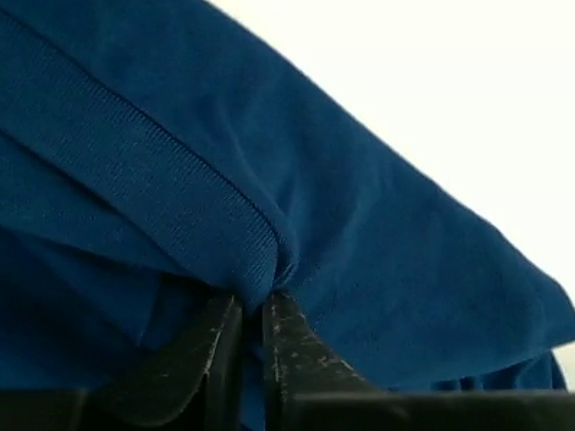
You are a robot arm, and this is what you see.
Distance (the spot at pixel [324, 61], the spot at pixel [304, 228]) (centimeters):
7.5
farther target (the spot at pixel [245, 43], the spot at pixel [525, 23]):
spot at pixel [525, 23]
camera-to-spot at pixel [324, 61] distance (centimeters):
20.0
the spot at pixel [280, 130] depth (from camera) (centimeters):
14.9
distance from the spot at pixel [245, 43] to the spot at pixel [525, 23] (centimeters):
18.1
closer one (the spot at pixel [414, 134], the spot at pixel [304, 228]):
spot at pixel [304, 228]
